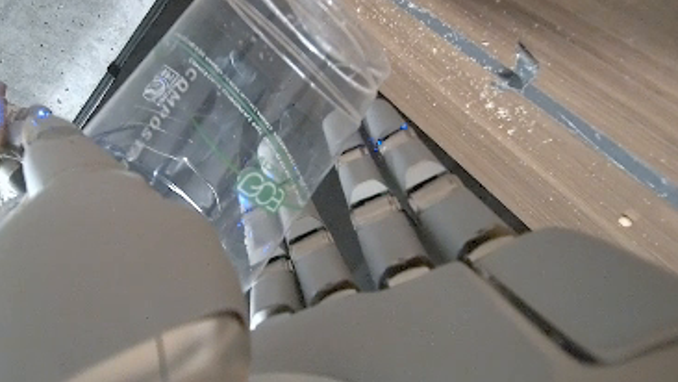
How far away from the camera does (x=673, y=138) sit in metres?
0.177

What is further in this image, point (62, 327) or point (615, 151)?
point (615, 151)

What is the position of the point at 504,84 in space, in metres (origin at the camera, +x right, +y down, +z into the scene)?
(0.090, -0.055, 0.252)

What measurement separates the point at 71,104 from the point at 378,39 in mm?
830

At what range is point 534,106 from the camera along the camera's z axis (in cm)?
24.6

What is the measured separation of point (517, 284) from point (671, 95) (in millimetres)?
128

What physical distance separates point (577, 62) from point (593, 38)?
19 mm

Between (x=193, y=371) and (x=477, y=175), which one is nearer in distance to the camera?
(x=193, y=371)

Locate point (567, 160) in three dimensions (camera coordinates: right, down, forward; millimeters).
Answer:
(129, -16, 266)

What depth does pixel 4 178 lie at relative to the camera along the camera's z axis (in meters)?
0.207

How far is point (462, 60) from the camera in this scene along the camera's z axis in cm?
27.2

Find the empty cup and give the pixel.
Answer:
(232, 99)

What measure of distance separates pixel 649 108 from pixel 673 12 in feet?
0.162

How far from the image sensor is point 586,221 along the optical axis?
1.048ft

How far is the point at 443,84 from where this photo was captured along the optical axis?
337 millimetres

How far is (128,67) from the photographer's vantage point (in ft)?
2.708

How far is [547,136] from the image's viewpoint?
0.860 ft

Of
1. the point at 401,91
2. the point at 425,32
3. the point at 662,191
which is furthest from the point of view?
the point at 401,91
